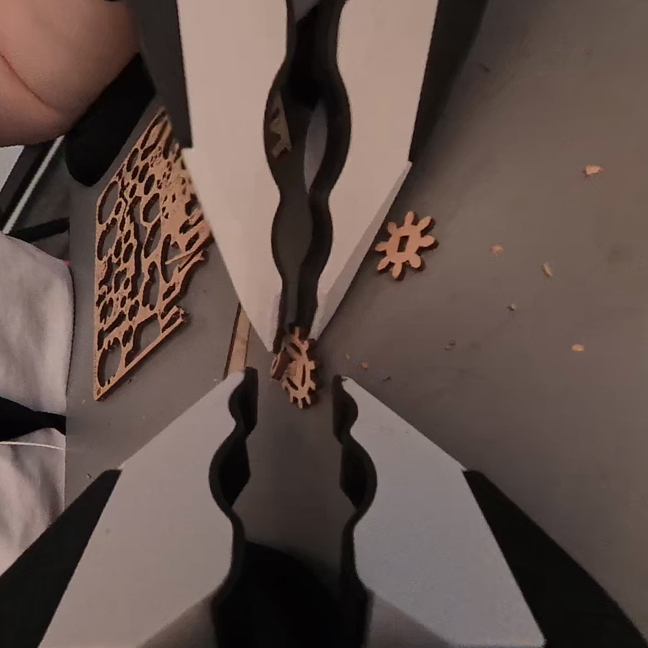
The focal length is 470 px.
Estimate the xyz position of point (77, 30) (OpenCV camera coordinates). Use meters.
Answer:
(-0.145, -0.163, 0.310)

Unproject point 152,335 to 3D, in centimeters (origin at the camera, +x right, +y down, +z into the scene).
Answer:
(-9.4, 1.1, 25.6)

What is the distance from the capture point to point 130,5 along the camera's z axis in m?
0.118

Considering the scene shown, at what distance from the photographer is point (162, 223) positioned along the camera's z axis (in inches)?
10.84

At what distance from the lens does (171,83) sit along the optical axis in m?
0.124

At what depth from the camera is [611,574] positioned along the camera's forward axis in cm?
9.3

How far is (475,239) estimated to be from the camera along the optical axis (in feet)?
0.472

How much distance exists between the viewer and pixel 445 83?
0.469ft

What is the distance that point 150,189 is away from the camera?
311mm

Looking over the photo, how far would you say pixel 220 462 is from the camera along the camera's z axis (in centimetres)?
9.2

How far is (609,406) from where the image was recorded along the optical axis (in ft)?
0.347
